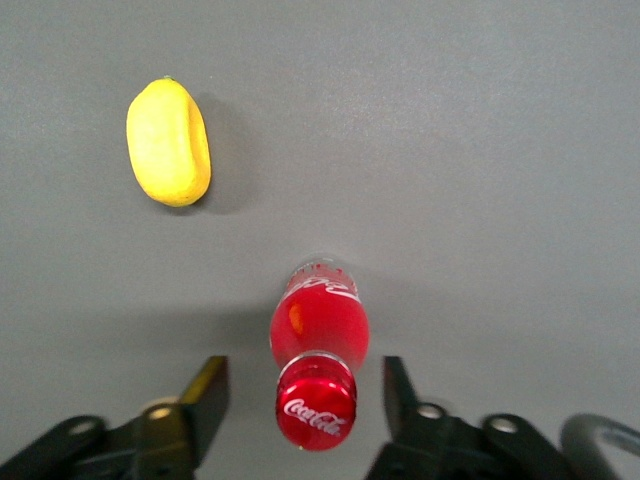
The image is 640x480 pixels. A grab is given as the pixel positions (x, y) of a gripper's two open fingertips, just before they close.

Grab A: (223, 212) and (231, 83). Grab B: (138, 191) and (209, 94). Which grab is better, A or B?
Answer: B

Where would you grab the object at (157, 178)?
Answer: [[176, 79], [176, 211]]

